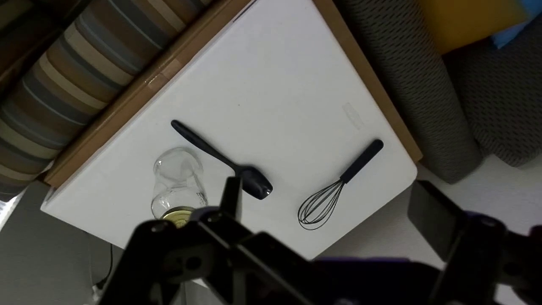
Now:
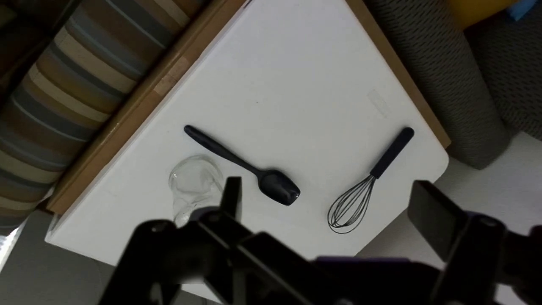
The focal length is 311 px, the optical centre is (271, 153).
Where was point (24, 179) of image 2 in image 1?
[27, 153]
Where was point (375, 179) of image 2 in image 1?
[343, 184]
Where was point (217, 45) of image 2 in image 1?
[205, 52]
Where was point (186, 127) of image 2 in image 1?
[173, 121]
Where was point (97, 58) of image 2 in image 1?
[99, 53]
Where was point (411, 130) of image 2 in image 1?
[381, 143]
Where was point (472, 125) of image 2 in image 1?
[444, 142]
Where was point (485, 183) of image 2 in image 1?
[455, 197]
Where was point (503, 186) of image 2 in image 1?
[470, 202]
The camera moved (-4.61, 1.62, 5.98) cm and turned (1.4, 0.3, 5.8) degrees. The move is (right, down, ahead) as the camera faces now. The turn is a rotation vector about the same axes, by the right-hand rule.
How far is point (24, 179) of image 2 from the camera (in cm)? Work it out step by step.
Match in image 1: (27, 153)
Lens distortion: small
With the camera's turn undone = (27, 153) rotated by (-1.4, -0.3, -5.8) degrees = (26, 185)
Disparity in y = 185 − 179 = 6 px, too small to triangulate
Depth ≈ 49.0 cm
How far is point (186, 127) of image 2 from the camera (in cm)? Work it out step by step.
Match in image 1: (173, 121)
Lens distortion: small
With the camera's turn undone = (173, 121) rotated by (-1.4, -0.3, -5.8) degrees = (169, 139)
Disparity in x = 169 − 186 = -17 px
Pixels from centre = 169 − 271 = -102 px
Depth = (focal length × move right − pixels from centre × move ahead) / disparity = (311 × (-4.61) − (-102) × 5.98) / (-17) = (-1433.71 − (-609.96)) / (-17) = -823.75 / (-17) = 48.5 cm
